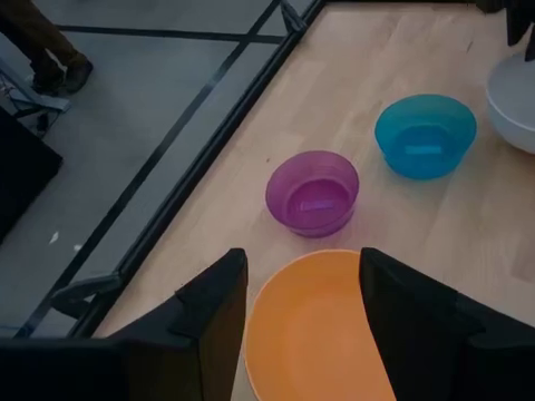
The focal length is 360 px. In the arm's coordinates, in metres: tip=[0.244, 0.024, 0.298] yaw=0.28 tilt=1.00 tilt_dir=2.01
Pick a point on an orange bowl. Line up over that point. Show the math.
Orange bowl: pixel (312, 358)
Going straight down, the gripper lands: below the picture
Gap right in the picture ≈ -0.042 m
Gap up in the picture ≈ 0.039 m
Picture right, in the arm's axes = (cos(yaw), sin(yaw)) = (cos(0.28), sin(0.28)) = (0.961, 0.276)
Picture up, in the arm's axes = (-sin(yaw), cos(yaw)) = (-0.276, 0.961)
Move = gap right × picture right + gap up × picture up = -0.042 × (0.961, 0.276) + 0.039 × (-0.276, 0.961) = (-0.051, 0.026) m
Target = tip + move = (0.244, 0.024) + (-0.051, 0.026) = (0.193, 0.050) m
Length of the move = √((-0.051)² + 0.026²) = 0.057 m
Lined up already (within 0.02 m)? 0.057 ≥ 0.02, so no
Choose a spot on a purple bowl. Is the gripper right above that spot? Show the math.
Purple bowl: pixel (312, 185)
Going straight down, the gripper lands: below the picture
Gap right in the picture ≈ -0.030 m
Gap up in the picture ≈ 0.271 m
Picture right, in the arm's axes = (cos(yaw), sin(yaw)) = (cos(0.28), sin(0.28)) = (0.961, 0.276)
Picture up, in the arm's axes = (-sin(yaw), cos(yaw)) = (-0.276, 0.961)
Move = gap right × picture right + gap up × picture up = -0.030 × (0.961, 0.276) + 0.271 × (-0.276, 0.961) = (-0.104, 0.252) m
Target = tip + move = (0.244, 0.024) + (-0.104, 0.252) = (0.140, 0.276) m
Length of the move = √((-0.104)² + 0.252²) = 0.273 m
Lined up (within 0.02 m)? 0.273 ≥ 0.02, so no
